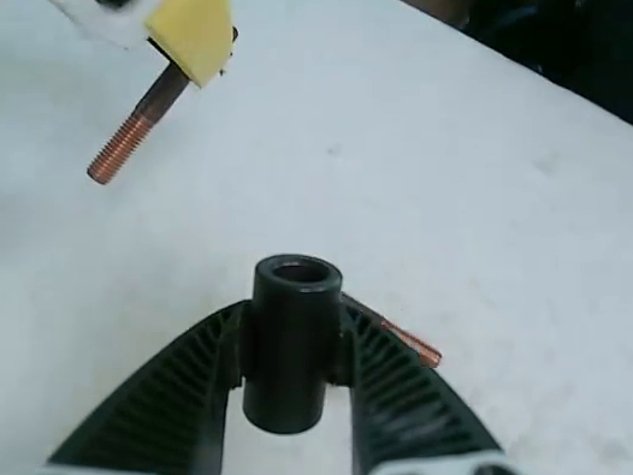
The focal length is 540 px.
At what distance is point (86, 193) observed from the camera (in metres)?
0.289

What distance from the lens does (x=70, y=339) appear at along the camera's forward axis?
233 millimetres

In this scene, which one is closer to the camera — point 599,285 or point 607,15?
point 599,285

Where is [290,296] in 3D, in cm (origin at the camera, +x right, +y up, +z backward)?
(-0.6, -1.3, -11.6)

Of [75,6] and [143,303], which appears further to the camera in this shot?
[143,303]

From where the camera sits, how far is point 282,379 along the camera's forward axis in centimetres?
12.3

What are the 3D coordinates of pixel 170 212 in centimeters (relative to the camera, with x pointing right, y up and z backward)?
(-7.8, 1.3, -28.9)

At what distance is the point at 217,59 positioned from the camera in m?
0.175

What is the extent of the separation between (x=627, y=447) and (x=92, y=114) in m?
0.332

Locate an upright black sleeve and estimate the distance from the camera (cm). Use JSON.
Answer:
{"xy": [295, 355], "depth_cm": 12.1}

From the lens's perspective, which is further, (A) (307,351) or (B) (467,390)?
(B) (467,390)

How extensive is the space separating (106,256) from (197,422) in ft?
0.634

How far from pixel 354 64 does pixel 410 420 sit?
364mm

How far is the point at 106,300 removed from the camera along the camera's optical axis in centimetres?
24.8

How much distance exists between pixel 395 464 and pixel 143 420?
0.136 feet

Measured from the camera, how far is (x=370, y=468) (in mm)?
80

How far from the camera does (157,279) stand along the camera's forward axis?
0.260 m

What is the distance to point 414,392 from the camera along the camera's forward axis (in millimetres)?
98
